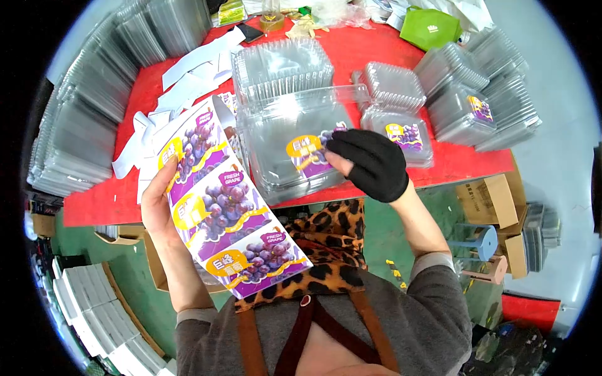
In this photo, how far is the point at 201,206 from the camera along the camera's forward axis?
0.17 meters

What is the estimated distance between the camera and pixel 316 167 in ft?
0.85

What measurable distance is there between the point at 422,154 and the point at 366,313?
419 millimetres

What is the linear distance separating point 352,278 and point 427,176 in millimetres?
393

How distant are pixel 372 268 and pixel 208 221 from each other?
59.85 inches

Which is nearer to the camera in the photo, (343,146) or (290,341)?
(290,341)

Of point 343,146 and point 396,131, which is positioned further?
point 396,131

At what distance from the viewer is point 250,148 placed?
31.9 centimetres

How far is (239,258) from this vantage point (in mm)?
184

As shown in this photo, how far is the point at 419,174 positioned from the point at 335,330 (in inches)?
18.60

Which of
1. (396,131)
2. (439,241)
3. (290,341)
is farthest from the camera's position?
(396,131)

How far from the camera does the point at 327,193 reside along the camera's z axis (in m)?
0.46

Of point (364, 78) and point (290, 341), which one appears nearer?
point (290, 341)

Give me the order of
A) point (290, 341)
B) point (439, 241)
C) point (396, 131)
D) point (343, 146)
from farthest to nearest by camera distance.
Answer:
point (396, 131) → point (439, 241) → point (343, 146) → point (290, 341)

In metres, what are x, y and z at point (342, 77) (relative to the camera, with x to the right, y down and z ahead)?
(0.091, -0.365, 0.542)

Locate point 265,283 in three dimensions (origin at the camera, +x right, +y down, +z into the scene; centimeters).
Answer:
(-5.7, 10.9, 20.1)

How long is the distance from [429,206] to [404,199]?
1.51m

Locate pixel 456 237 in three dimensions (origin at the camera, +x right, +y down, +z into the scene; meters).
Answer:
(1.431, 0.476, 1.501)

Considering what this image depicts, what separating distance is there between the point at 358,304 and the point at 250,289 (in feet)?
0.46

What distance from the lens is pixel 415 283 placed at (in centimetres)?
27.9

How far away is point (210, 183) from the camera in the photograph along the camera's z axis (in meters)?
0.16

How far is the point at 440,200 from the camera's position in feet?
5.25

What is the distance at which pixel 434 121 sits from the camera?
521 millimetres
